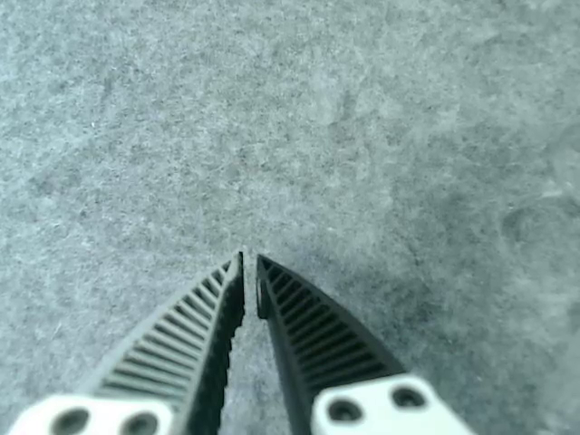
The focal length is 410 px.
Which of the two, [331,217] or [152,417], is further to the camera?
[331,217]

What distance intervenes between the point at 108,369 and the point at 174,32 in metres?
0.140

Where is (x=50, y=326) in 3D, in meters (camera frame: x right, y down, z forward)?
(-0.085, 0.037, 0.145)

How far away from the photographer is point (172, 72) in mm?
167

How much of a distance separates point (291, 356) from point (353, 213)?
0.073 m

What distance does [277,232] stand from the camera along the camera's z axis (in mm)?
151

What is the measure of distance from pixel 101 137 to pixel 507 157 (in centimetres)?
15.7

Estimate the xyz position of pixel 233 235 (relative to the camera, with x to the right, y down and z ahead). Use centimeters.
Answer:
(-2.1, 0.5, 15.1)

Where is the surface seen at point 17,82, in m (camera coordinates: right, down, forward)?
(-0.112, -0.058, 0.169)

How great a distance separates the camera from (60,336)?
5.69 inches

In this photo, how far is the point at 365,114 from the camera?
0.161 m

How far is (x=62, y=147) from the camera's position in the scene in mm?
161

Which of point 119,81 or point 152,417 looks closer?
point 152,417

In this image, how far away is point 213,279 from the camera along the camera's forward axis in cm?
11.9

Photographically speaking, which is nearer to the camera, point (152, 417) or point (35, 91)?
point (152, 417)

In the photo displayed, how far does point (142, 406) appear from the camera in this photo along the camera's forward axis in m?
0.072

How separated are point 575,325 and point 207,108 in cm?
15.6

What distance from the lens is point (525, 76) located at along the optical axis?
0.536ft

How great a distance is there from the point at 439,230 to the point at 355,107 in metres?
0.058

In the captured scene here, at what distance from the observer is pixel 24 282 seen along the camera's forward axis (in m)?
0.149

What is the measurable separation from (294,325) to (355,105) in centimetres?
9.7
